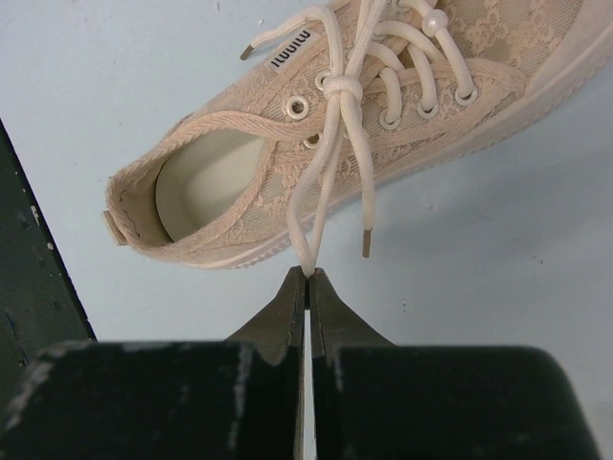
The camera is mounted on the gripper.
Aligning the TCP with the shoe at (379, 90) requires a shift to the right.
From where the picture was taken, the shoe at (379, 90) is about 149 mm away.
